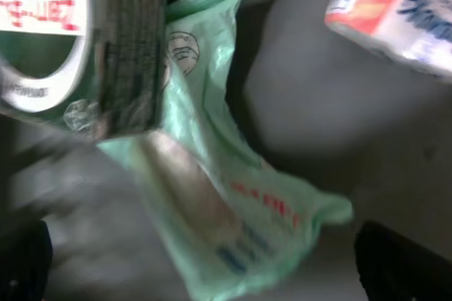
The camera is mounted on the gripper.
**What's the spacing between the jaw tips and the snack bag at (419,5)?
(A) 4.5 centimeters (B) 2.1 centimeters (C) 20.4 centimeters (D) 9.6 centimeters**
D

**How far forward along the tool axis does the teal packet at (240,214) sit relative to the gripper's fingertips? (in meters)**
0.011 meters

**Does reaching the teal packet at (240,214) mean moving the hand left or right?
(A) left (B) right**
B

